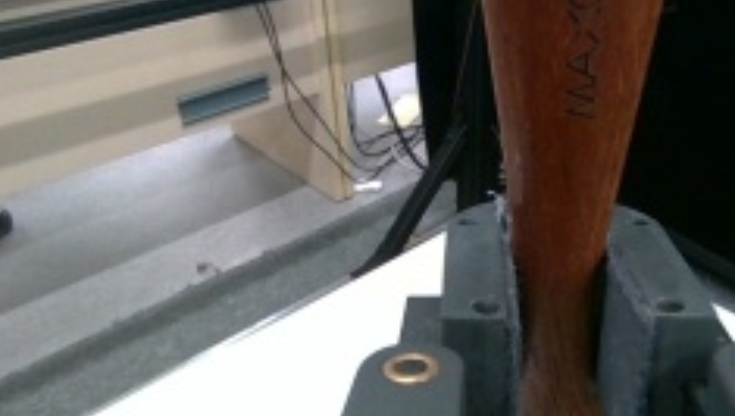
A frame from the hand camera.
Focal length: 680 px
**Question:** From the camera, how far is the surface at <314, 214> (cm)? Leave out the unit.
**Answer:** 201.2

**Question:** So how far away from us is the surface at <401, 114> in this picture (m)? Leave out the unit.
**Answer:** 2.300

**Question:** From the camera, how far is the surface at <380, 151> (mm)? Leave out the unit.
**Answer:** 2180

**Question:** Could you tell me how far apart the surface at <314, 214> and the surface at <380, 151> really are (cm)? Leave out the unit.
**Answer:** 32.2

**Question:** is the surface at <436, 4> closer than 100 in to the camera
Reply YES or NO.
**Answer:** YES

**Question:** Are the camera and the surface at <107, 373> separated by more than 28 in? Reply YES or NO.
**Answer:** YES

